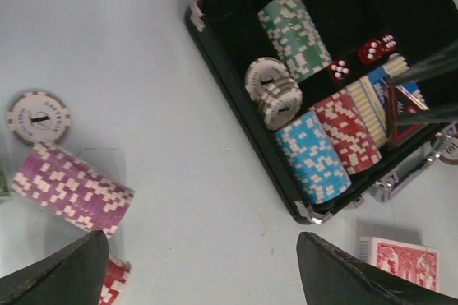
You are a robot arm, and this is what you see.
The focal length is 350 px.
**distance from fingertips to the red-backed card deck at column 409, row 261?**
~28.0 cm

